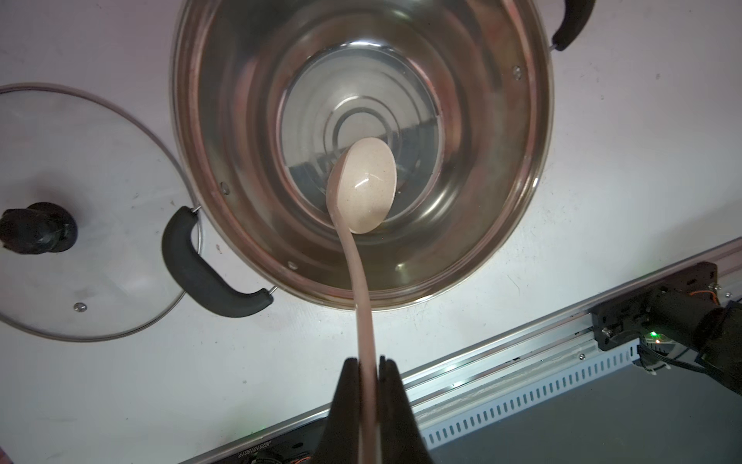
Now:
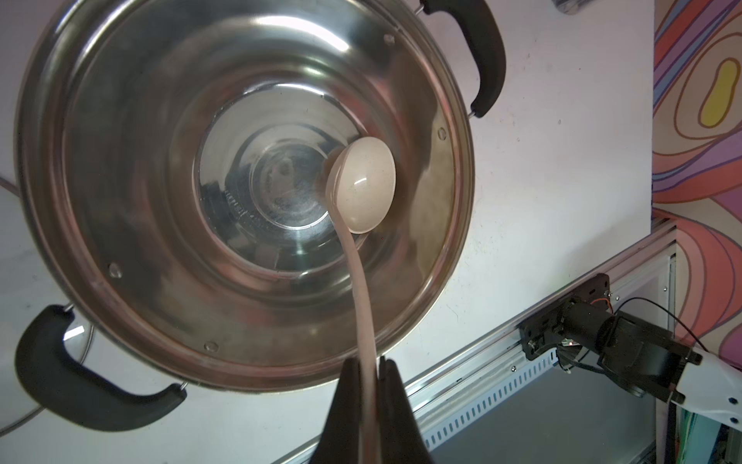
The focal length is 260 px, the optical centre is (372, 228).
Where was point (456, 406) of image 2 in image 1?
[513, 386]
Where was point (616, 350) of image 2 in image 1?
[724, 343]
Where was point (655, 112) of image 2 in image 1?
out of view
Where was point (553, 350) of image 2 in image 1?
[634, 345]
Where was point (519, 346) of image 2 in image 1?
[591, 333]
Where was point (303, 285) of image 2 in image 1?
[365, 236]
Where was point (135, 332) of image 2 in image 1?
[238, 238]
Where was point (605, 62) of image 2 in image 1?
out of view
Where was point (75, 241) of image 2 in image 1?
[201, 157]
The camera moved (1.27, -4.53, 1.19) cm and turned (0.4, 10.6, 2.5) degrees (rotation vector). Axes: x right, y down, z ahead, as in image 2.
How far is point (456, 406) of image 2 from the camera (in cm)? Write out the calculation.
Same point in image 1: (513, 386)
Lens distortion: small, but non-square pixels can throw off triangulation
Depth ≈ 40.6 cm
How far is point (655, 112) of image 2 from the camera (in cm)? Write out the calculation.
Same point in image 1: out of view, so can't triangulate
Depth ≈ 48.1 cm
